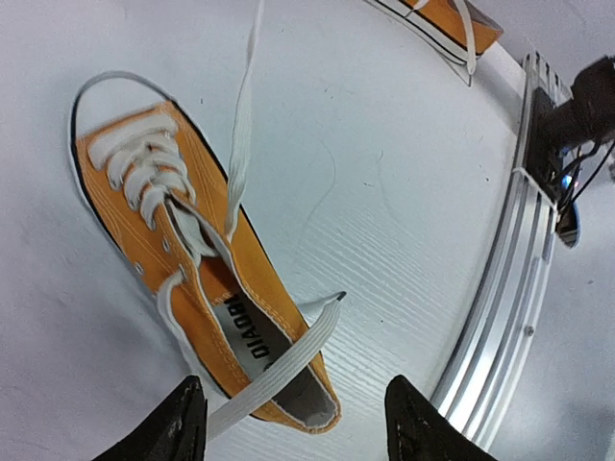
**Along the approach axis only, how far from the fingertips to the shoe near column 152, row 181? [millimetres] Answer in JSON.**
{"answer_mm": 84}

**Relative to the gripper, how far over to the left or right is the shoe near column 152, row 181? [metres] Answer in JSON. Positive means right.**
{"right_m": -0.074}

